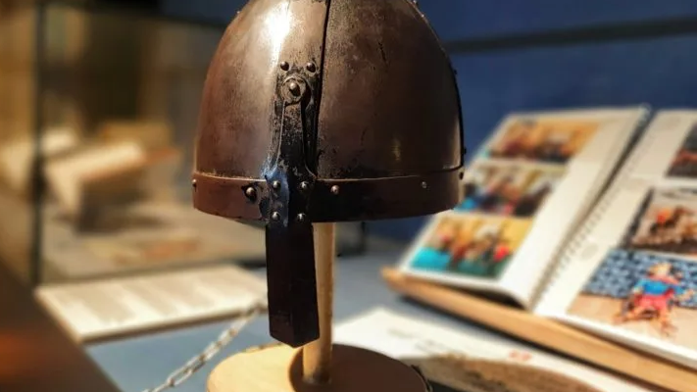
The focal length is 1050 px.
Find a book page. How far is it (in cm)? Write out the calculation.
Pixel: (522, 200)
Edge pixels: (435, 280), (643, 108)
Size in pixels = sqrt((643 - 435)**2 + (280 - 108)**2) = 270 px
Actual size ~ 26.7 cm
Depth = focal length * actual size / size in pixels = 1050 * 26.7 / 270 = 103.8 cm
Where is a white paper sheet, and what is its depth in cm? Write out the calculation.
Pixel: (151, 301)
Edge pixels: (49, 311), (265, 287)
Size in pixels = sqrt((265 - 49)**2 + (311 - 287)**2) = 217 px
Actual size ~ 22.3 cm
Depth = focal length * actual size / size in pixels = 1050 * 22.3 / 217 = 107.9 cm
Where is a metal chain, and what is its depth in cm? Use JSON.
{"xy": [198, 359], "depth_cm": 91.3}
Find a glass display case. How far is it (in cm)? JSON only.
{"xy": [91, 146], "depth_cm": 141.0}
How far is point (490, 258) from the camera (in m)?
0.998
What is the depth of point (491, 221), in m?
1.040
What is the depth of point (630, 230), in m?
0.942
